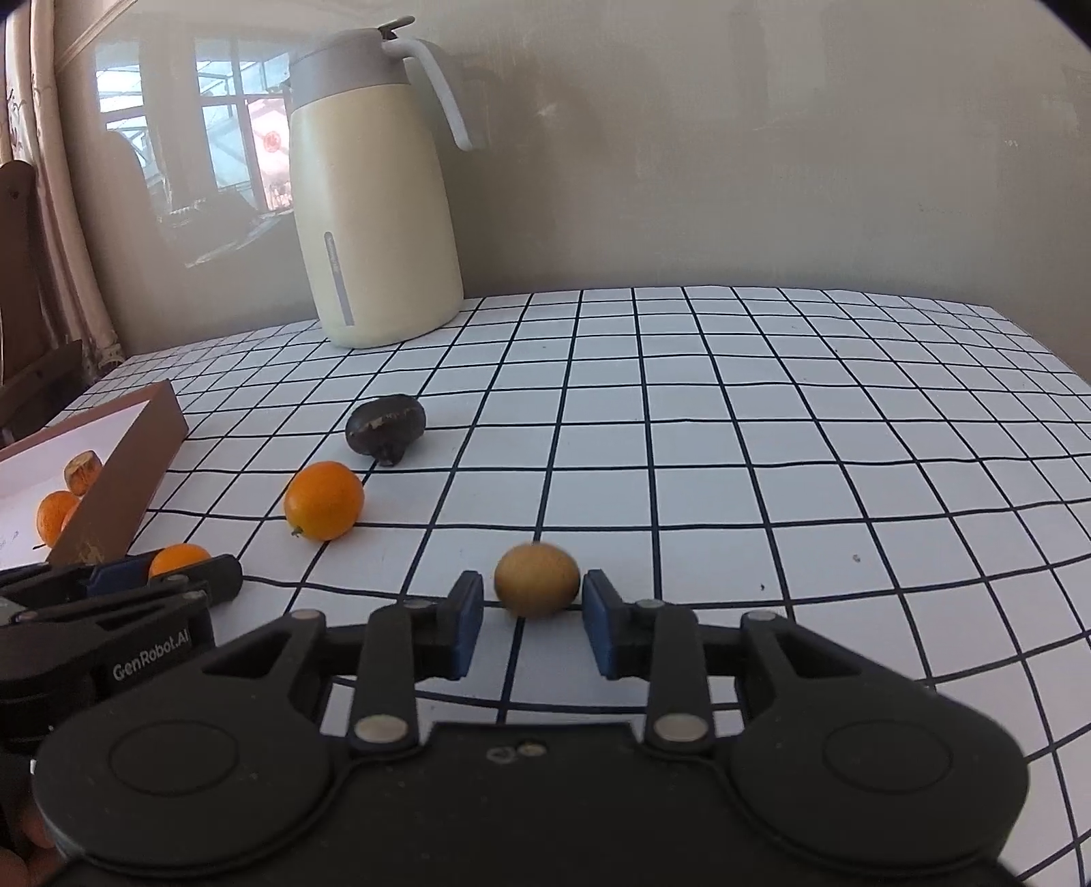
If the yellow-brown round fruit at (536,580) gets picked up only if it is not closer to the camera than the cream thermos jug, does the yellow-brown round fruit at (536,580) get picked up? no
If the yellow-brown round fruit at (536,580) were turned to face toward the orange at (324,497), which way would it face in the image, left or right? left
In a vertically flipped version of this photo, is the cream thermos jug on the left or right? left
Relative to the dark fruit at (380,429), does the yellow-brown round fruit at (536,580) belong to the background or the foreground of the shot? the foreground
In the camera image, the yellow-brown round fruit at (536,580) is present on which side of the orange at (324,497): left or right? right
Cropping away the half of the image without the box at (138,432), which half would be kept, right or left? left
